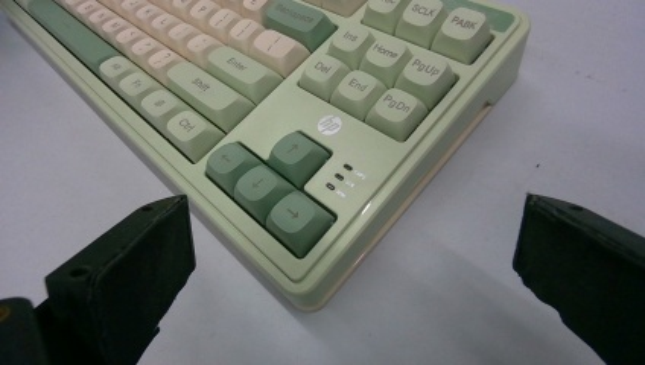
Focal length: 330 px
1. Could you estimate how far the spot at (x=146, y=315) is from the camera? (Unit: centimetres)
7.1 centimetres.
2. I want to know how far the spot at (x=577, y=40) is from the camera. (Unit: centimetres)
16.8 centimetres.
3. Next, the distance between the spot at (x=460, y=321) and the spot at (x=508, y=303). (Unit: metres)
0.018 metres.
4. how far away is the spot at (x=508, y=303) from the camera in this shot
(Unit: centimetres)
11.3 centimetres.
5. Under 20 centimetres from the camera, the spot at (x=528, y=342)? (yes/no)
Yes.
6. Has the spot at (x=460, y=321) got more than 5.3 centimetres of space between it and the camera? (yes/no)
Yes.
